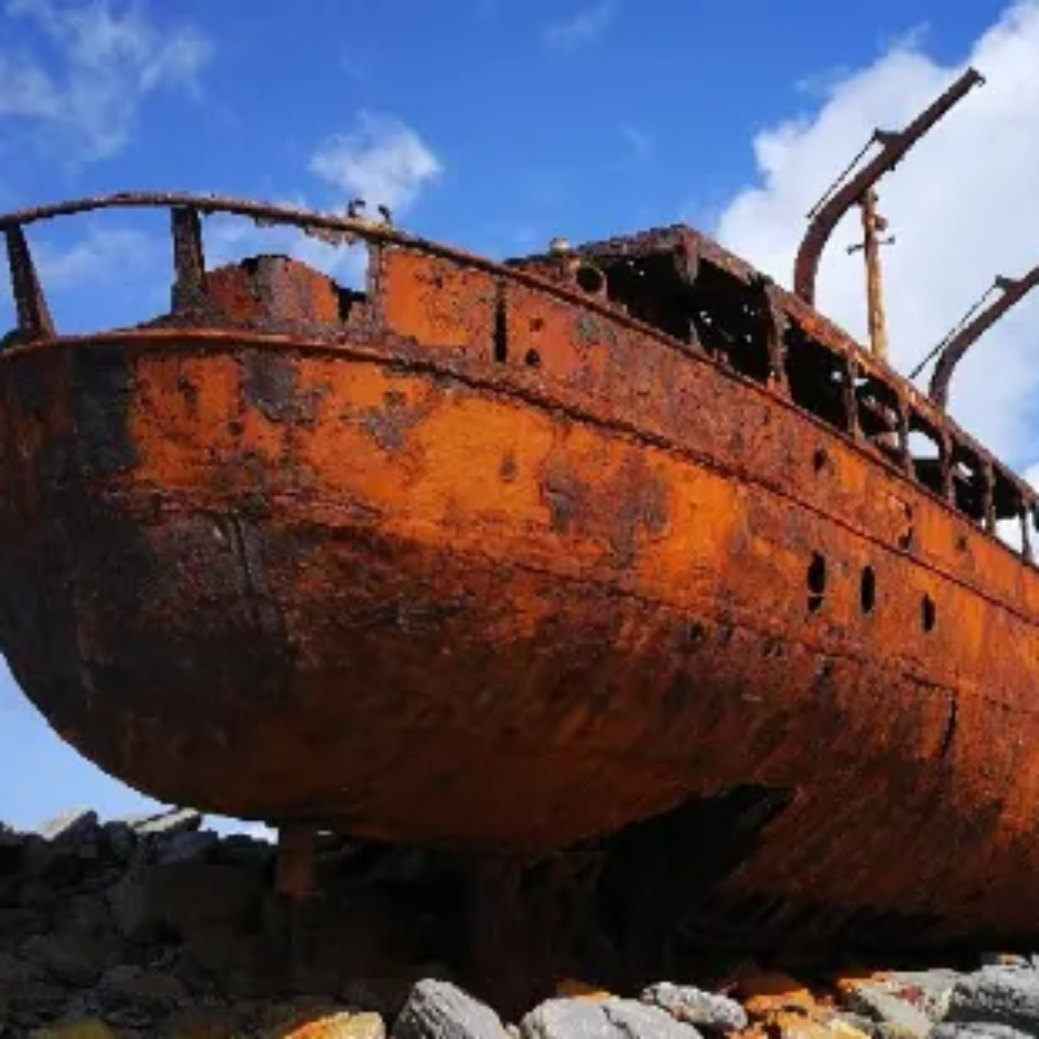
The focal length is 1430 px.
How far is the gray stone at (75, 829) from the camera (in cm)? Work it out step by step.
Opposite edges: (41, 835), (101, 820)
True span ≈ 38.3 cm
Apparent span = √((101 − 41)² + (835 − 820)²) = 62 px
Distance from the camera = focal length × true span ÷ apparent span = 1430 × 38.3 ÷ 62 = 883.4 cm
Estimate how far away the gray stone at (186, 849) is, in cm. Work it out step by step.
Opposite edges: (155, 852), (218, 841)
True span ≈ 36.3 cm
Apparent span = √((218 − 155)² + (852 − 841)²) = 64 px
Distance from the camera = focal length × true span ÷ apparent span = 1430 × 36.3 ÷ 64 = 811.1 cm
